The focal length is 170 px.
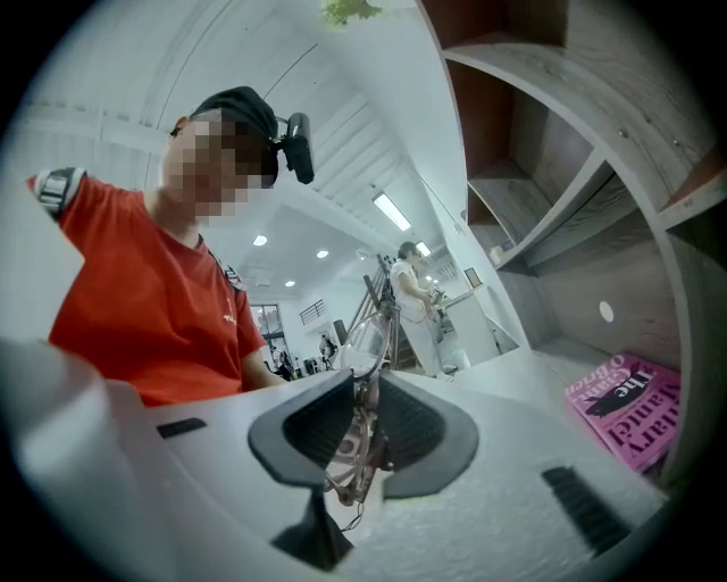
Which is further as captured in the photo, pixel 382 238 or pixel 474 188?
pixel 382 238

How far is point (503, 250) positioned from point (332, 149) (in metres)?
2.010

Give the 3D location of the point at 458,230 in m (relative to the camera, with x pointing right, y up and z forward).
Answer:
(0.947, 0.561, 1.595)

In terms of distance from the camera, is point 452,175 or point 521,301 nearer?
point 521,301

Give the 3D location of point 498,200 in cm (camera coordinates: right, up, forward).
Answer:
(30.9, 19.7, 31.8)

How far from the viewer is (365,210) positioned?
9.297 ft

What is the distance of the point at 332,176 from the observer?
1980mm

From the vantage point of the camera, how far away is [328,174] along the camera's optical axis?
1.932 metres

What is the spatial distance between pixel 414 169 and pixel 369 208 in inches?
39.44

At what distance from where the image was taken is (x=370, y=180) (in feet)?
7.407

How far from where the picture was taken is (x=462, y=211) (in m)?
0.641

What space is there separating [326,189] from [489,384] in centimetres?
253.5

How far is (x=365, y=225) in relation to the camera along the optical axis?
3129 millimetres

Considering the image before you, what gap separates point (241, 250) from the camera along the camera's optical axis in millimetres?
2208

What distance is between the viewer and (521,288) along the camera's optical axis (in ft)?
1.668

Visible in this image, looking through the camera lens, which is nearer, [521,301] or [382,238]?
[521,301]

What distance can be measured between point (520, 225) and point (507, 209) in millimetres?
48
